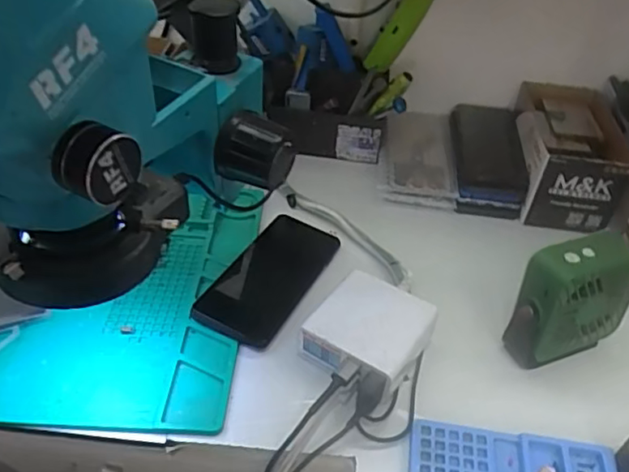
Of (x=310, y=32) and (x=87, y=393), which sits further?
(x=310, y=32)

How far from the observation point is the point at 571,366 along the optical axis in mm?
490

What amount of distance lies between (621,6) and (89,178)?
618mm

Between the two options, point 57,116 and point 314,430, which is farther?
point 314,430

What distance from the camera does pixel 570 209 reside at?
2.031 feet

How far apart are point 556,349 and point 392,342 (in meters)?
0.142

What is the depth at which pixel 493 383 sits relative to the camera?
1.588 ft

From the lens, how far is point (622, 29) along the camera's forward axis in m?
0.642

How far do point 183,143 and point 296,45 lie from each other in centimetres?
36.4

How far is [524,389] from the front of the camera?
0.479m

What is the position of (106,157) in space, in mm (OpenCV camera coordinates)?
(-83, -31, 235)

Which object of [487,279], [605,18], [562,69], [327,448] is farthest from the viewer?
[562,69]

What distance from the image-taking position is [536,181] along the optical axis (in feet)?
1.975

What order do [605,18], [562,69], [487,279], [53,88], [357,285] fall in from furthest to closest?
[562,69], [605,18], [487,279], [357,285], [53,88]

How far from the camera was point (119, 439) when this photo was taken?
420 millimetres

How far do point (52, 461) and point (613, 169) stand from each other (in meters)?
0.584

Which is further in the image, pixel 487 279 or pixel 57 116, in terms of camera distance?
pixel 487 279

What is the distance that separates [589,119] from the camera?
68.0 cm

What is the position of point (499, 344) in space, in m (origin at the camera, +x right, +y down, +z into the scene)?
(0.165, 0.096, 0.501)

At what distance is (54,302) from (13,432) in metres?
0.170

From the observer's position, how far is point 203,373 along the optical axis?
17.95 inches

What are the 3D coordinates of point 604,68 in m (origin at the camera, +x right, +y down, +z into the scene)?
(0.359, -0.207, 0.690)

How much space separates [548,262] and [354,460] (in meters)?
0.208
